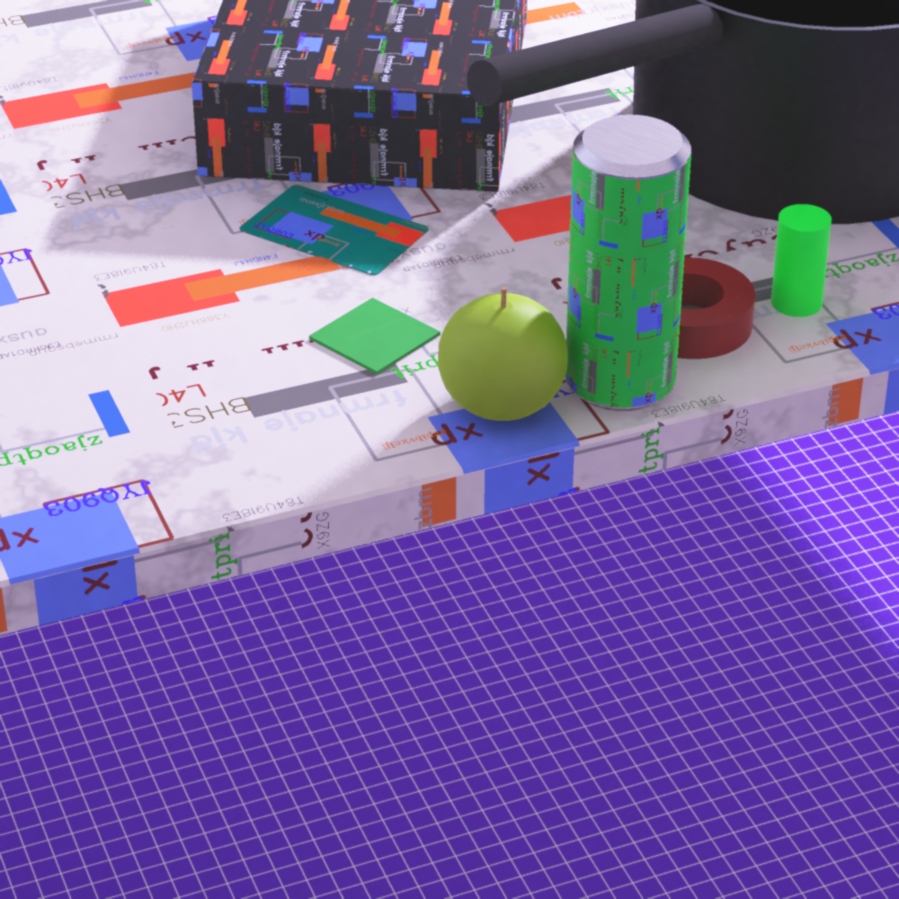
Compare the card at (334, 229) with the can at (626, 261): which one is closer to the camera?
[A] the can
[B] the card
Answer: A
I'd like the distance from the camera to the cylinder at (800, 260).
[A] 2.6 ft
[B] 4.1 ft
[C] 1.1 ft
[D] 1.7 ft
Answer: B
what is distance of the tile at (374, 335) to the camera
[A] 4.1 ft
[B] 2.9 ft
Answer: A
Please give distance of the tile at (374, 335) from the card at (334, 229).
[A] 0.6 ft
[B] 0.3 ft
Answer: B
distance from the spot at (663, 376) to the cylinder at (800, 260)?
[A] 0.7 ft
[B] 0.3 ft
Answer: B
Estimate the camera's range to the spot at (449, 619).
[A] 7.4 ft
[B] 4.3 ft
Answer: A
